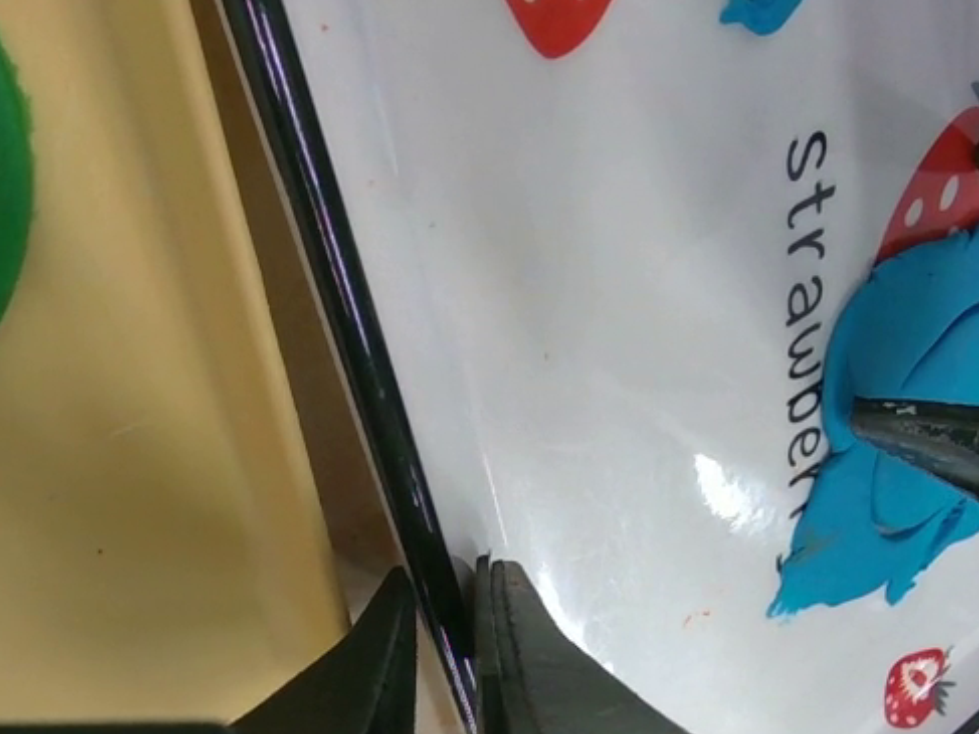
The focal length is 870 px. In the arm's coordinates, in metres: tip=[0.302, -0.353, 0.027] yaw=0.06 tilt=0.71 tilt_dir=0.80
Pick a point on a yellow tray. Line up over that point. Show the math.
Yellow tray: at (39, 556)
Spot straight below the gripper: (456, 581)
Error right in the image ≈ -0.063 m
Error up in the image ≈ 0.021 m
Image right, in the arm's axes = (cos(yaw), sin(yaw)) = (cos(0.06), sin(0.06)) = (0.998, 0.060)
Image up, in the arm's axes = (-sin(yaw), cos(yaw)) = (-0.060, 0.998)
Move = error right × image right + error up × image up = -0.063 × (0.998, 0.060) + 0.021 × (-0.060, 0.998) = (-0.064, 0.017) m
Target = tip + move = (0.302, -0.353) + (-0.064, 0.017) = (0.238, -0.336) m
Length of the move = √((-0.064)² + 0.017²) = 0.066 m
Lined up to begin with (within 0.02 m)? 0.066 ≥ 0.02, so no
